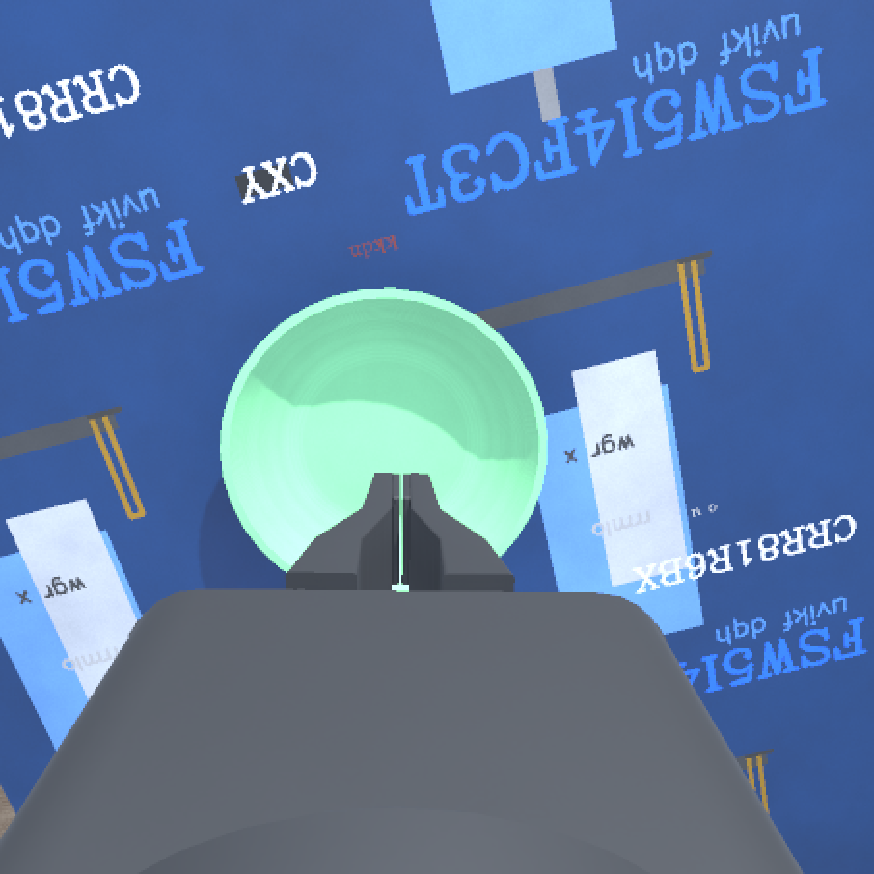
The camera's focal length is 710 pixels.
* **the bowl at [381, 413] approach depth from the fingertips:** 83 millimetres
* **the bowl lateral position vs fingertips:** left by 8 millimetres
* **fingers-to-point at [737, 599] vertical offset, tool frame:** down by 79 millimetres
